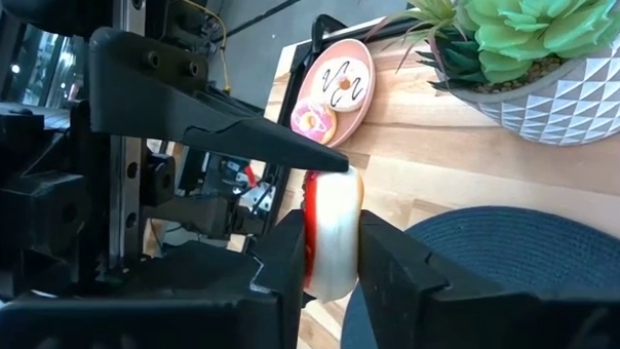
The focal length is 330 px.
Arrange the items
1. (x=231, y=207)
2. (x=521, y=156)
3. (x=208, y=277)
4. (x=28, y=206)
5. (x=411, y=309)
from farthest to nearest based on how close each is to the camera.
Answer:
1. (x=231, y=207)
2. (x=521, y=156)
3. (x=208, y=277)
4. (x=28, y=206)
5. (x=411, y=309)

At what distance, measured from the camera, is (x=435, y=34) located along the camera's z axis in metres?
0.232

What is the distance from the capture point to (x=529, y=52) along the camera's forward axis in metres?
0.197

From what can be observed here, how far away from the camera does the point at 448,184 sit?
1.271 ft

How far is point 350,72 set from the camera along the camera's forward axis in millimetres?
510

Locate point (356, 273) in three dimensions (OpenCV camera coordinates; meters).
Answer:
(0.015, 0.031, 0.105)

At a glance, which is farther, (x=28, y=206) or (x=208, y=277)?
(x=208, y=277)

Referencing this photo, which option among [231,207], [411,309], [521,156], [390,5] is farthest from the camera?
[390,5]

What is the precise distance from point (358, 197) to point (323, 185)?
0.012 meters

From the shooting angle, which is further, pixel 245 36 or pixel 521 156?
pixel 245 36

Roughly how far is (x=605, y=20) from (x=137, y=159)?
0.244m

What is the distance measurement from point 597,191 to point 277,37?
2.958 metres

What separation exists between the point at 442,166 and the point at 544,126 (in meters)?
0.142

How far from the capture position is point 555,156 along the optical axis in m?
0.307

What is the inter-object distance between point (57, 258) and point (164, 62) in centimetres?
7.4

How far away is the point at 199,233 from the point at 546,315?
581 mm

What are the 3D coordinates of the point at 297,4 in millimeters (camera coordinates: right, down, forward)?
(-107, -1413, 2748)

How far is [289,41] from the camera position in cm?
269.6

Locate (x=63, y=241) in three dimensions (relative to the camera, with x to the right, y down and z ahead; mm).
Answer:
(-80, 22, 106)

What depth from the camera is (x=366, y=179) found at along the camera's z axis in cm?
49.4

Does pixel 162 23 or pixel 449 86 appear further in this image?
pixel 449 86

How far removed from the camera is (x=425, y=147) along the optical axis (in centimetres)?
42.3

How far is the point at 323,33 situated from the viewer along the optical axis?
635 millimetres
